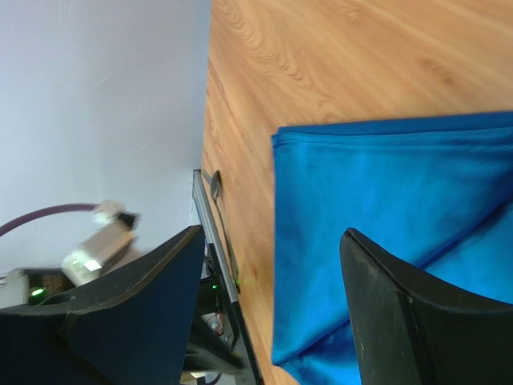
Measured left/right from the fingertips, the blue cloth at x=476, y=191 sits 3 inches right.
